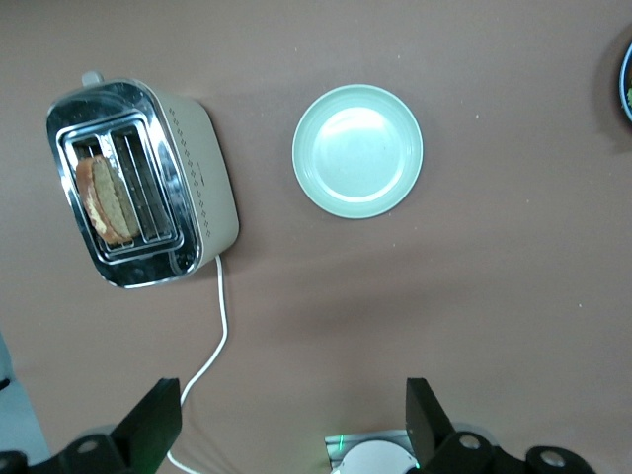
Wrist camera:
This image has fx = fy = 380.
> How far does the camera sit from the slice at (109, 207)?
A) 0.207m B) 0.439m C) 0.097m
B)
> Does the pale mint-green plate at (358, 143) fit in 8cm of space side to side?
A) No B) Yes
A)
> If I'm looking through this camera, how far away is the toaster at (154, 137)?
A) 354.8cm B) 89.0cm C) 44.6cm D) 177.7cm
C)
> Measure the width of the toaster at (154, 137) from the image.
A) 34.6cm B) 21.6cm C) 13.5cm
B)
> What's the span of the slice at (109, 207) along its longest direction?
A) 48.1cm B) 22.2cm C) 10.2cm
C)
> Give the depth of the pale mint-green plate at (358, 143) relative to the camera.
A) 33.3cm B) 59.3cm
B)
